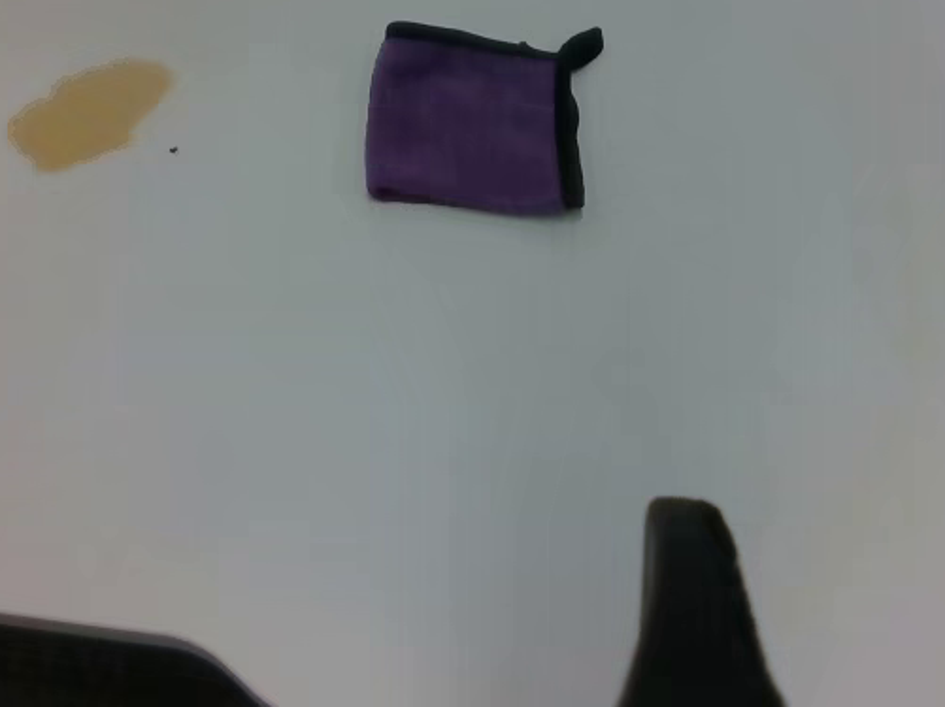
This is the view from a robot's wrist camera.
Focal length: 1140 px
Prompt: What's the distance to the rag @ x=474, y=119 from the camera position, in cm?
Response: 60.8 cm

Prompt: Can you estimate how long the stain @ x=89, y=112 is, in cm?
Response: 8.8 cm

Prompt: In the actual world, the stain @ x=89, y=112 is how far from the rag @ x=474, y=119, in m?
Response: 0.201 m

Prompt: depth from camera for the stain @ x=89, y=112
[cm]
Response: 60.5 cm

